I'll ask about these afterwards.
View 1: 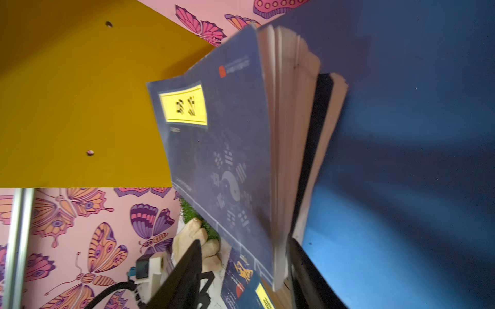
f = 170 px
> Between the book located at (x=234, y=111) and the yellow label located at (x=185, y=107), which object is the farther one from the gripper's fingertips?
the yellow label
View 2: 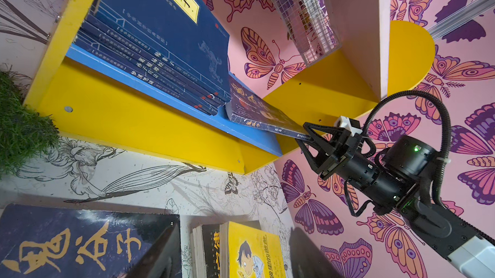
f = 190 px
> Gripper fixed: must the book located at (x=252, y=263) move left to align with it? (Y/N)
Y
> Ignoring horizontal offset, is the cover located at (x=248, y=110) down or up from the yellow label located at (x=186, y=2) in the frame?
down
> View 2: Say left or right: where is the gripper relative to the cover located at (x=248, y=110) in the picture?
left
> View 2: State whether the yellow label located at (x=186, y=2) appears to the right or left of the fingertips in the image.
left
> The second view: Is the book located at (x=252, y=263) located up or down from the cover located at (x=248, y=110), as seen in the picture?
down
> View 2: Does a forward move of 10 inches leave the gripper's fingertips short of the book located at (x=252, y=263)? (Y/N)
N
